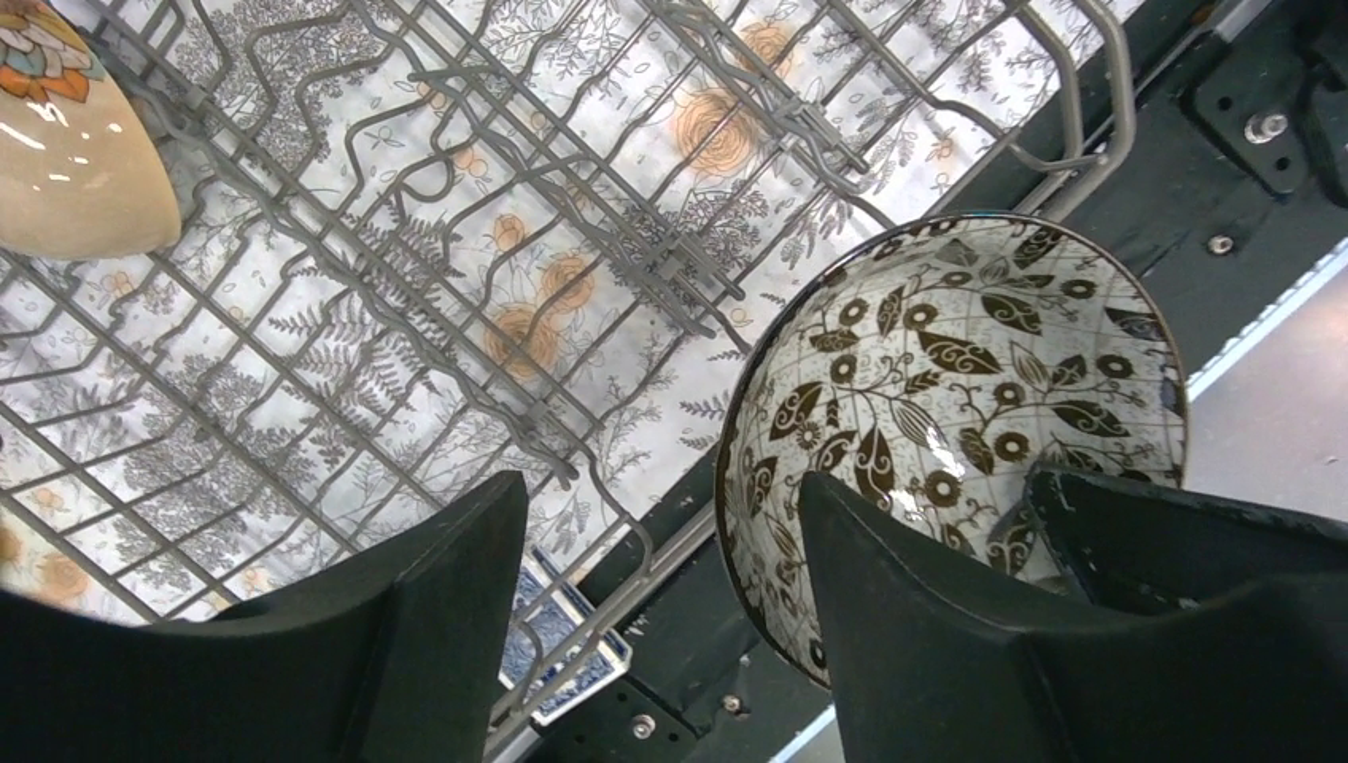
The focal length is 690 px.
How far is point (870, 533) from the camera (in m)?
0.101
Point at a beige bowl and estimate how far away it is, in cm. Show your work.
Location: (72, 159)
Edge pixels: (91, 48), (91, 258)
Span in the image = 258 - 48 = 210 px
Physical span ≈ 8.9 cm
Depth = focal length * physical span / span in the image = 690 * 8.9 / 210 = 29.2 cm
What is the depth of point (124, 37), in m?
0.341
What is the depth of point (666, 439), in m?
0.372
